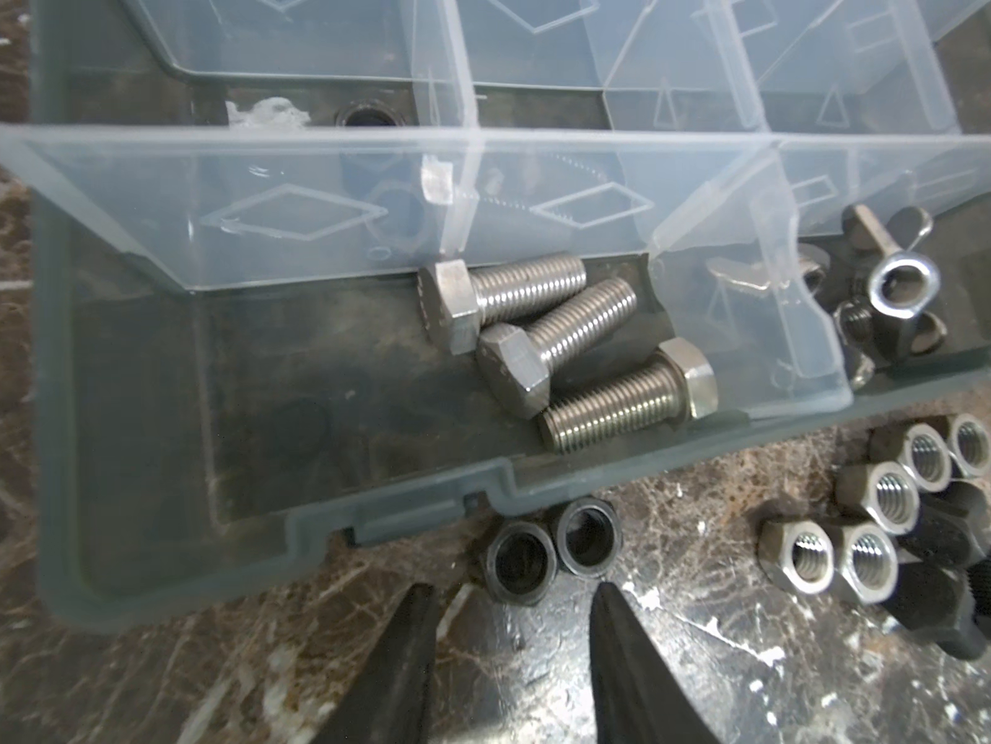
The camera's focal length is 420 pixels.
<question>Does the right side of the frame lie nearer to the black hexagonal nut seen at (948, 538) than the left side does?
a: no
b: yes</question>
<answer>b</answer>
<question>Which vertical rule-of-thirds line is the black hexagonal nut seen at (948, 538) farther from: right or left?
a: left
b: right</question>
<answer>a</answer>
<question>Should the camera swing left or right to bring the grey translucent plastic organizer box seen at (259, 414) toward the centre of the view?
a: right
b: left</question>
<answer>b</answer>
